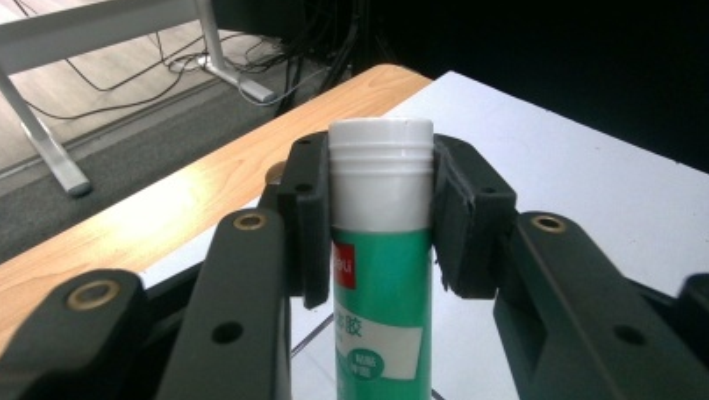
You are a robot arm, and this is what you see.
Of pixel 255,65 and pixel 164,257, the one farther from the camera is pixel 255,65.
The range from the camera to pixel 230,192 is 13.4 inches.
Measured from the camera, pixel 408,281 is 3.9 inches away.
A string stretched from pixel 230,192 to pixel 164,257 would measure 3.1 inches.
